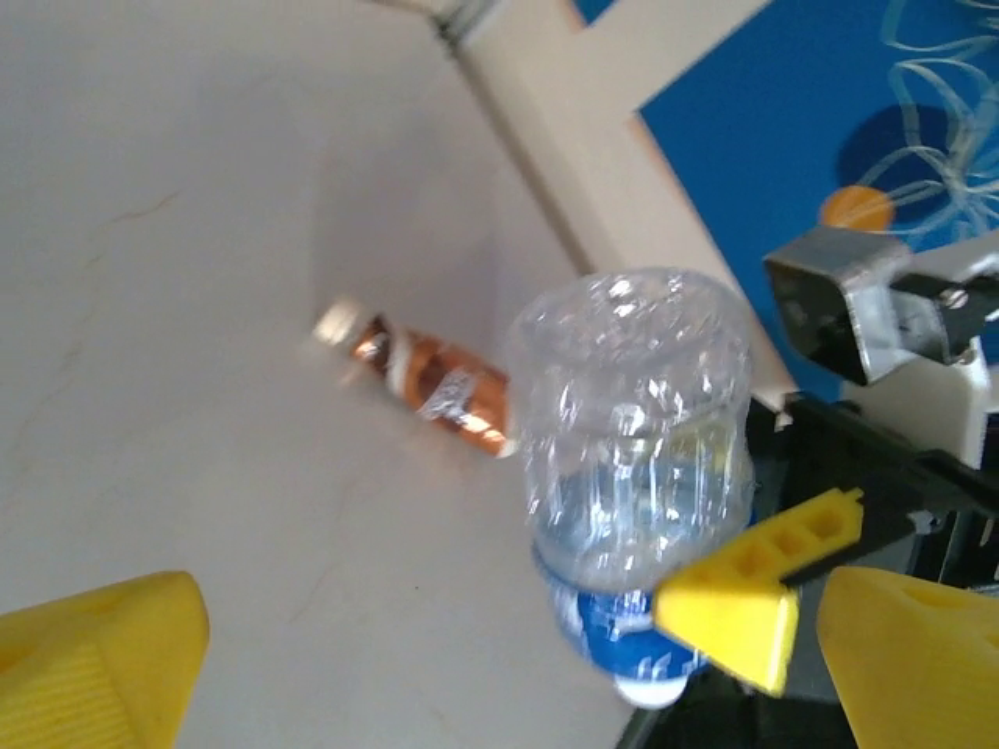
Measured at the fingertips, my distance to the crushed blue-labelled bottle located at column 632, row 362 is 0.08 m.
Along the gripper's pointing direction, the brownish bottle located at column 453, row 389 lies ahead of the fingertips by 0.31 m.
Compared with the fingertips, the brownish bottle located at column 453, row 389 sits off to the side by 0.04 m left.
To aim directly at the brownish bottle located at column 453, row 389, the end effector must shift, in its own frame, down.
